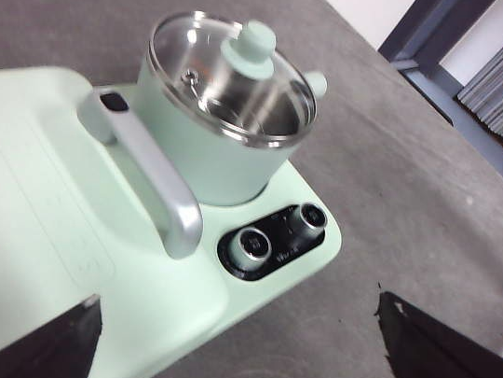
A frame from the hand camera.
On which side, left or right, of the fingers is the lid at 222,70?
Answer:
left
How far away along the pointing direction is the lid at 222,70 from the gripper fingertips?
Answer:
10.6 in
Compute the up-down displacement of the lid at 222,70 from the gripper's pointing axis in the tool frame.
Answer:
2.1 in up
